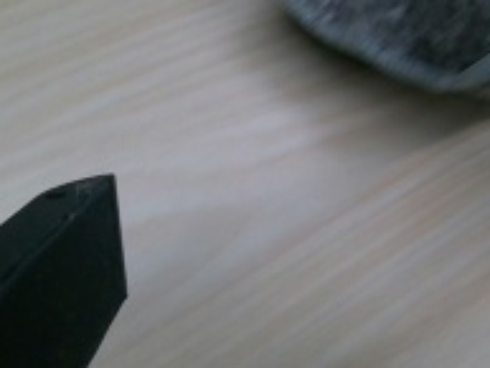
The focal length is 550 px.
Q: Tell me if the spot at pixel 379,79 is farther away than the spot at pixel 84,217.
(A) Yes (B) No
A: (A) Yes
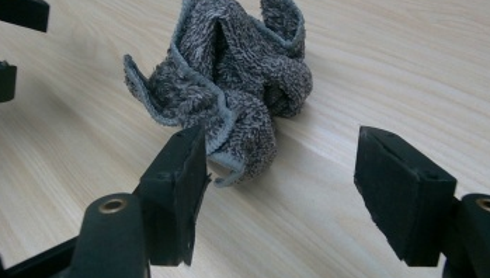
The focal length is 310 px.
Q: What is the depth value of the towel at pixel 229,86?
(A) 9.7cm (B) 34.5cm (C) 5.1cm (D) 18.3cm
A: (D) 18.3cm
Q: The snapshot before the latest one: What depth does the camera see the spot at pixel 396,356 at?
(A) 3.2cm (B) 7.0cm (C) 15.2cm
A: (C) 15.2cm
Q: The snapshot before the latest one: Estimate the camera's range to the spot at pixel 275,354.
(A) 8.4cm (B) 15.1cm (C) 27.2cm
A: (B) 15.1cm
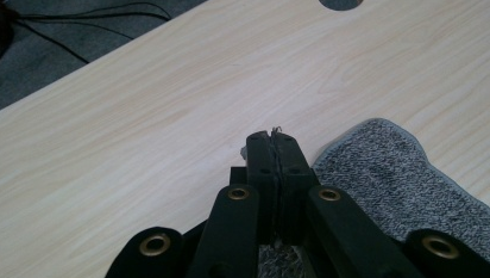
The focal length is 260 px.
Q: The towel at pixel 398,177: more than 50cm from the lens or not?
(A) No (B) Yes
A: (A) No
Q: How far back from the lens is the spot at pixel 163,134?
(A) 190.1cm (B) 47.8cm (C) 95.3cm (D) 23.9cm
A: (D) 23.9cm
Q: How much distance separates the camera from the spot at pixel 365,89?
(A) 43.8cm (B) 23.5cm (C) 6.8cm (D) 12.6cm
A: (B) 23.5cm
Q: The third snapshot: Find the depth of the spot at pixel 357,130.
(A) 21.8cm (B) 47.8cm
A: (A) 21.8cm
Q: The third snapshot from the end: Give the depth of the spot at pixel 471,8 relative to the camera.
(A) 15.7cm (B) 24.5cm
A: (A) 15.7cm
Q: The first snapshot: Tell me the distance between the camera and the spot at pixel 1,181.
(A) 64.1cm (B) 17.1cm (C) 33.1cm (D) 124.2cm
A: (B) 17.1cm
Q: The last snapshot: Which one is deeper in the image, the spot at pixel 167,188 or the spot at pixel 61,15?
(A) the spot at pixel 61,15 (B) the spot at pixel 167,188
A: (A) the spot at pixel 61,15
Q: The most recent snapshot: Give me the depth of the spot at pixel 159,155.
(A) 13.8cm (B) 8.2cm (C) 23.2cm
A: (C) 23.2cm
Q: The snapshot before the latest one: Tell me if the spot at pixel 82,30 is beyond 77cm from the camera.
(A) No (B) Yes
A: (A) No
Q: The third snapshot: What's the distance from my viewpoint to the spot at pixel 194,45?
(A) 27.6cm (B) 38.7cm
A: (A) 27.6cm
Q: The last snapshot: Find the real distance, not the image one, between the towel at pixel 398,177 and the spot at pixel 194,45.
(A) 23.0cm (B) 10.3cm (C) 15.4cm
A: (A) 23.0cm
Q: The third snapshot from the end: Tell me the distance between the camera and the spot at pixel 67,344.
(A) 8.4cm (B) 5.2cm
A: (A) 8.4cm
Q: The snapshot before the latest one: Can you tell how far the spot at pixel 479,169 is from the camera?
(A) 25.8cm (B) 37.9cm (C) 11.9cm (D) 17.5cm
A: (D) 17.5cm
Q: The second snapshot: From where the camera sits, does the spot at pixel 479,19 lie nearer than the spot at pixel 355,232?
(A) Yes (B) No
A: (B) No
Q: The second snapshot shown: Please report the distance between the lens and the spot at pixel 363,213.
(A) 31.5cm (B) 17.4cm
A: (B) 17.4cm
